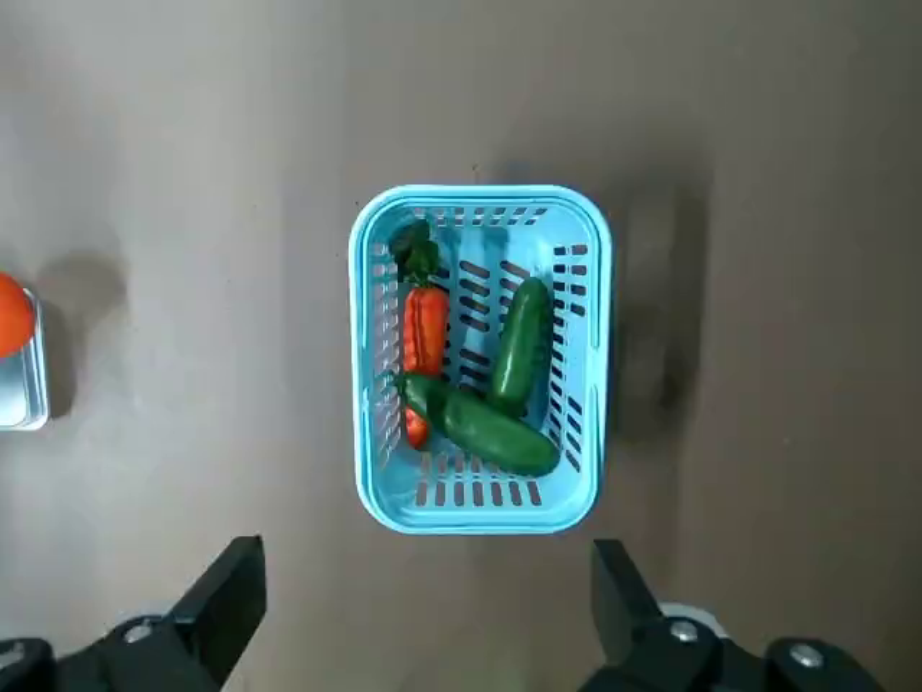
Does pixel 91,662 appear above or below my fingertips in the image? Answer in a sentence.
Pixel 91,662 appears below the fingertips in the image.

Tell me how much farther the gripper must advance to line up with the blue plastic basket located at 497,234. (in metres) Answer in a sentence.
The axial distance from the jaws to the blue plastic basket located at 497,234 is 0.428 metres.

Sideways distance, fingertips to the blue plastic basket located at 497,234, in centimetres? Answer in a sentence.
To line the gripper up with the blue plastic basket located at 497,234, it needs to move 4.2 centimetres to the right.

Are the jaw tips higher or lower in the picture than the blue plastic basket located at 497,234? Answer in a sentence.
The jaw tips are lower in the picture.

